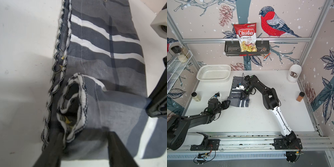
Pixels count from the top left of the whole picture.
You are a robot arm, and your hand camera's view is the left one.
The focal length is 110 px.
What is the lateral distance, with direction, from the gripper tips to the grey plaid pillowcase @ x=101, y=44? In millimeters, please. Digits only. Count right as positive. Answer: 27
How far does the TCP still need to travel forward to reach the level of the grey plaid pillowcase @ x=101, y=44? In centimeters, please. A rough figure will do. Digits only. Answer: 14
